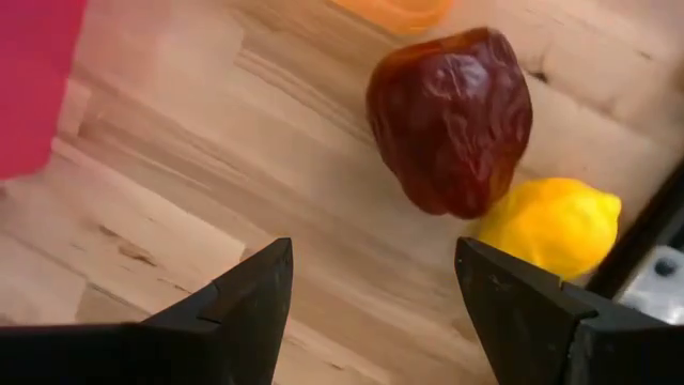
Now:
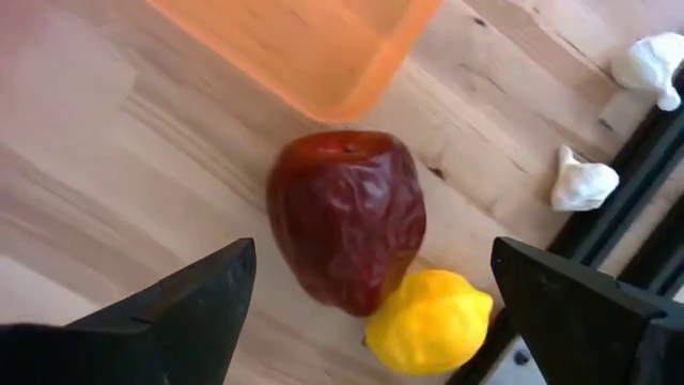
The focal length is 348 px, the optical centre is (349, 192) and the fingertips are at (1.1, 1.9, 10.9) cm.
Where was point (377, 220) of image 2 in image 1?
[480, 106]
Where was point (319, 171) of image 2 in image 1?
[415, 65]
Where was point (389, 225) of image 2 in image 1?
[493, 111]
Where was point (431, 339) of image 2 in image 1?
[548, 240]
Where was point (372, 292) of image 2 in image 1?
[481, 188]
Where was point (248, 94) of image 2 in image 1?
[338, 28]
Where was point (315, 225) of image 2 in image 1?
[417, 118]
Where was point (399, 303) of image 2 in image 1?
[509, 208]
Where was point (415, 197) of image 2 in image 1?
[518, 83]
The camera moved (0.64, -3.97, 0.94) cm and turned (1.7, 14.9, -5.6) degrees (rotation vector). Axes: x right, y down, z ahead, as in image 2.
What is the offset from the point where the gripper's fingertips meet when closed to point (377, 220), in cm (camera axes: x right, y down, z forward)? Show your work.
Same point in image 1: (480, 106)
Lens distortion: small
With the camera's turn undone = (480, 106) rotated by (-1.7, -14.9, 5.6) degrees = (390, 130)
Shift in y = 130 − 220 = -90 px
Pixels from centre = 130 − 192 = -62 px
Depth = (focal length × move down − pixels from centre × move ahead) ÷ shift = (348 × (-3.97) − (-62) × 0.94) ÷ (-90) = (-1381.56 − (-58.28)) ÷ (-90) = -1323.28 ÷ (-90) = 14.7 cm
Right of the camera = (x − centre x) × depth ÷ focal length = (377 − 349) × 14.7 ÷ 348 = 1.2 cm
Down from the camera = (y − centre y) × depth ÷ focal length = (220 − 192) × 14.7 ÷ 348 = 1.2 cm
From the fingertips = (right, down, depth) − fingertips = (1.2, 1.2, 14.7) − (1.1, 1.9, 10.9) = (0.1, -0.7, 3.8) cm
Between the fingers? no
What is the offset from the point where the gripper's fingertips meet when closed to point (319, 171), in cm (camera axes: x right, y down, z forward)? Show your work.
Same point in image 1: (415, 65)
Lens distortion: small
With the camera's turn undone = (415, 65) rotated by (-1.7, -14.9, 5.6) degrees = (335, 81)
Shift in y = 81 − 171 = -90 px
Pixels from centre = 81 − 192 = -111 px
Depth = (focal length × move down − pixels from centre × move ahead) ÷ shift = (348 × (-3.97) − (-111) × 0.94) ÷ (-90) = (-1381.56 − (-104.34)) ÷ (-90) = -1277.22 ÷ (-90) = 14.2 cm
Right of the camera = (x − centre x) × depth ÷ focal length = (319 − 349) × 14.2 ÷ 348 = -1.2 cm
Down from the camera = (y − centre y) × depth ÷ focal length = (171 − 192) × 14.2 ÷ 348 = -0.9 cm
From the fingertips = (right, down, depth) − fingertips = (-1.2, -0.9, 14.2) − (1.1, 1.9, 10.9) = (-2.3, -2.8, 3.3) cm
Between the fingers? no
